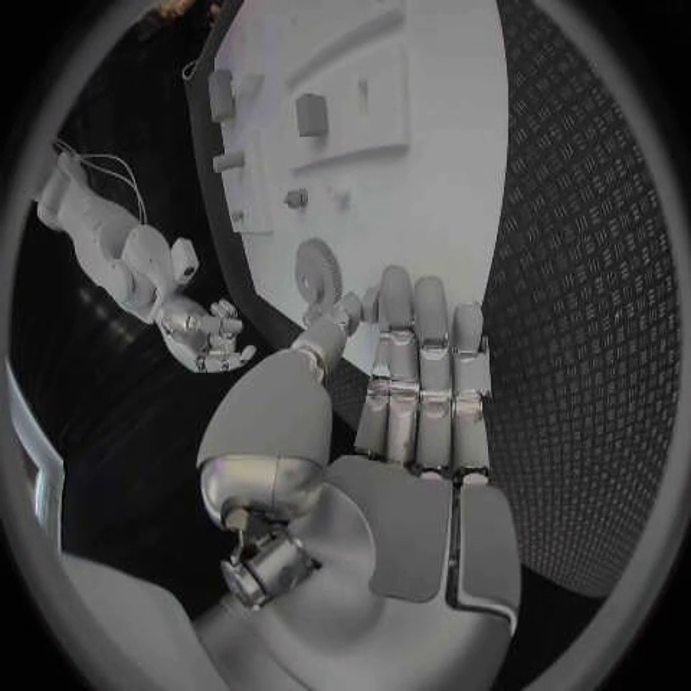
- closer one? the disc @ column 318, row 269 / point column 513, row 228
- point column 513, row 228
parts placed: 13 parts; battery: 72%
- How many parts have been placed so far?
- 13 parts
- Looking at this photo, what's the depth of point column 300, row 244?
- 200 millimeters
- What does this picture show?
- A fisheye view shows a grey robot hand reaching toward a pale table with a ridged round part and small blocks on it, with another robot hand off to the left.
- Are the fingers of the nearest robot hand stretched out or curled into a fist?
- The fingers are stretched out over the edge of the table.
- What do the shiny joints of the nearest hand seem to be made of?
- Polished metal
